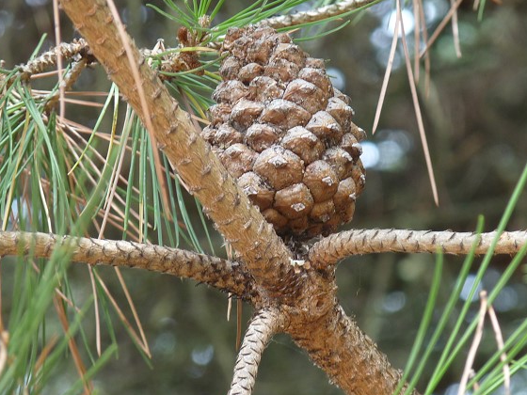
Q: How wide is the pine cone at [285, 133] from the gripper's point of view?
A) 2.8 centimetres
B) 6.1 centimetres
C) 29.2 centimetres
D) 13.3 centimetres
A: B
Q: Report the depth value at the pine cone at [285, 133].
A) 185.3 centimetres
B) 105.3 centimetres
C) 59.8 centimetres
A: C
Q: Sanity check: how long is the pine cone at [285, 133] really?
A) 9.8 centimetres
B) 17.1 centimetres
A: A
